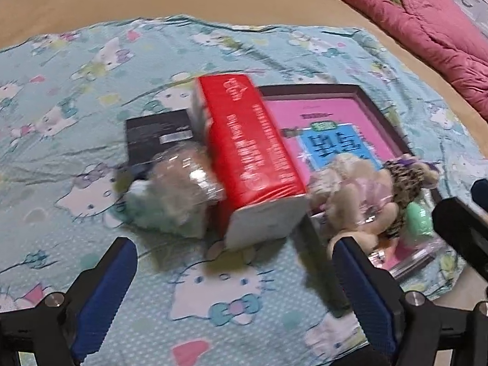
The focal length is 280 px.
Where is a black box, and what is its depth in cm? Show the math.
Location: (153, 133)
Endpoints: (127, 150), (193, 137)
Apparent span = √((193 − 127)² + (150 − 137)²) = 67 px
Real span ≈ 6.8 cm
Depth = focal length × real span ÷ apparent span = 280 × 6.8 ÷ 67 = 28.4 cm
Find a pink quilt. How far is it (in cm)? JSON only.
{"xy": [430, 25], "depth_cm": 70.8}
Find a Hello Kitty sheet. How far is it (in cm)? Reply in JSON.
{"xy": [2, 150], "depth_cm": 29.1}
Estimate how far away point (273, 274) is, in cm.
27.1
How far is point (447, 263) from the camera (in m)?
0.301
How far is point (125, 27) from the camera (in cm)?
50.3
